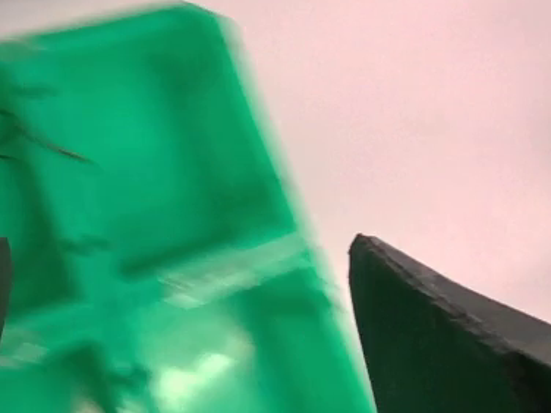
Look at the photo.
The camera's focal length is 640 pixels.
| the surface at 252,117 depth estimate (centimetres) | 37 |
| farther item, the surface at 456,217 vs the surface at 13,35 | surface at 456,217 |
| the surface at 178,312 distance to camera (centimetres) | 41 |
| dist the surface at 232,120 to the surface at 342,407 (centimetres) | 18 |
